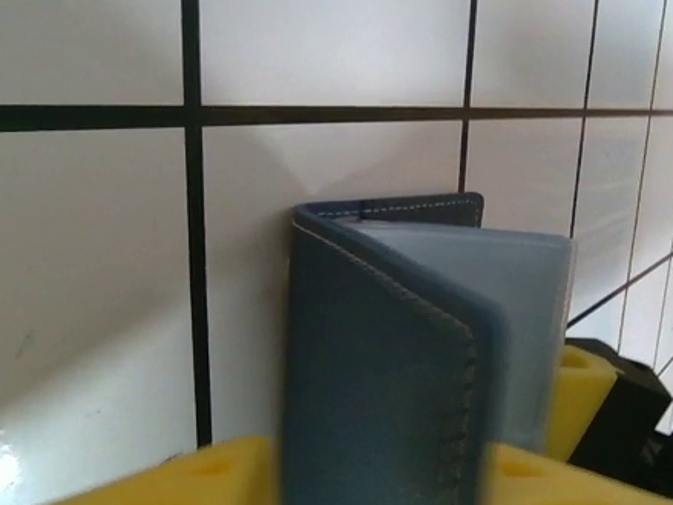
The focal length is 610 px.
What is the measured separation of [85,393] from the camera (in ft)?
0.356

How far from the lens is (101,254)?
10.6 centimetres

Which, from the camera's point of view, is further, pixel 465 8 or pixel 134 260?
pixel 465 8

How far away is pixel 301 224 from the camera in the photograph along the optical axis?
132mm

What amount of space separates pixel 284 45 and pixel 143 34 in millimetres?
33

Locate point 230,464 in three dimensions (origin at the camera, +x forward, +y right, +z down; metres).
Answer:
(0.083, -0.014, 0.029)

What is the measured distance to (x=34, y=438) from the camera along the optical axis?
0.339 ft

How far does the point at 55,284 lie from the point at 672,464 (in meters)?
0.155

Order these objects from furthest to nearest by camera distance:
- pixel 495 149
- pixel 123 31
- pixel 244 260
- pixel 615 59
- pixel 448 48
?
1. pixel 615 59
2. pixel 495 149
3. pixel 448 48
4. pixel 244 260
5. pixel 123 31

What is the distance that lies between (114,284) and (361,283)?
44mm

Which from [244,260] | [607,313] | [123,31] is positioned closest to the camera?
[123,31]

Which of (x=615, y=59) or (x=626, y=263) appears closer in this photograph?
(x=615, y=59)

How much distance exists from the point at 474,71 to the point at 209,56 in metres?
0.099

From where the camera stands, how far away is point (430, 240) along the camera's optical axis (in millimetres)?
137

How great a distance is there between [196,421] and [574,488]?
0.082 m

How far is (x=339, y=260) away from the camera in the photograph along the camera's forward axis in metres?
0.114

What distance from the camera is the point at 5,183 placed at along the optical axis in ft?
0.303

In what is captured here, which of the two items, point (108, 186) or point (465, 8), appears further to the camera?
point (465, 8)

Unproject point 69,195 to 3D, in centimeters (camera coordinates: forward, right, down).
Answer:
(10.0, -4.4, -0.9)

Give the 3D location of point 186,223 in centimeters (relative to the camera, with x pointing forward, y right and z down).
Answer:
(11.8, -2.9, -0.6)

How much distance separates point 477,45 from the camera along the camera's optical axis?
0.184 metres

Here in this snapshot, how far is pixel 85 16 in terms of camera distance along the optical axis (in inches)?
3.79
